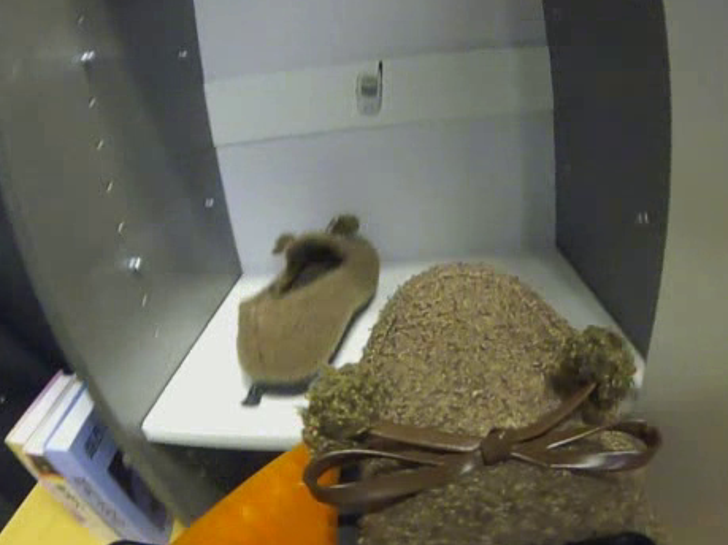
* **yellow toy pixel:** Not in this picture
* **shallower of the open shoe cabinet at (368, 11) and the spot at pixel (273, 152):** The open shoe cabinet at (368, 11)
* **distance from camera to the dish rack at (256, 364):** Not in view
